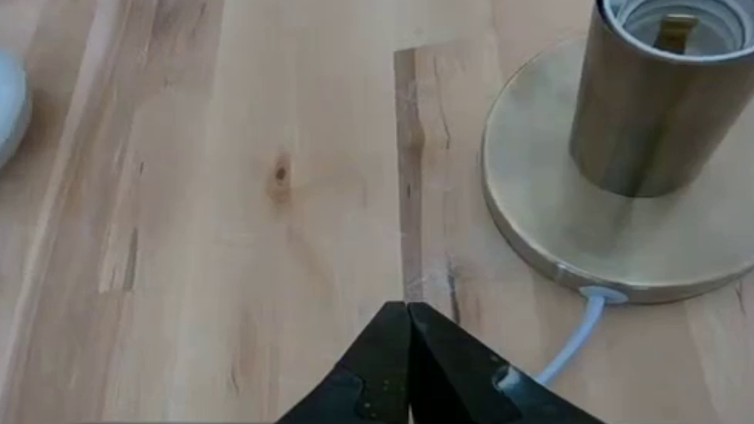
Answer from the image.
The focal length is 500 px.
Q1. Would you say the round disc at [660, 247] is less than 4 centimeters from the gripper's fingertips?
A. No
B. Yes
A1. A

